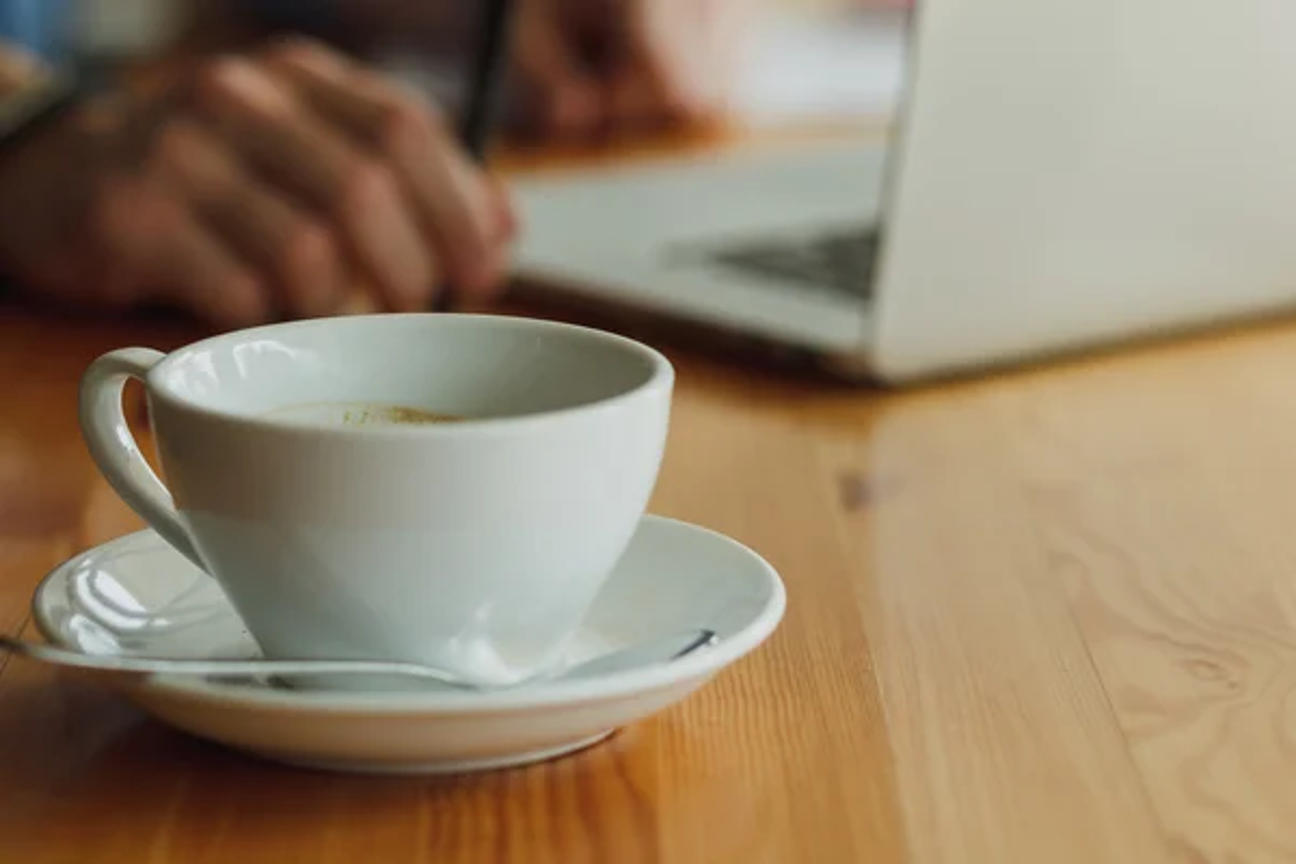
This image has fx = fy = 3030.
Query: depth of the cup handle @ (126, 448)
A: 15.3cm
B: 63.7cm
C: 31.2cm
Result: B
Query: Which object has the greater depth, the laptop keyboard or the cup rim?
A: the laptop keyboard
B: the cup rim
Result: A
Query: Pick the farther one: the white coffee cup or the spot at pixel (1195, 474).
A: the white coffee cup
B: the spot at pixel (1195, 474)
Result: B
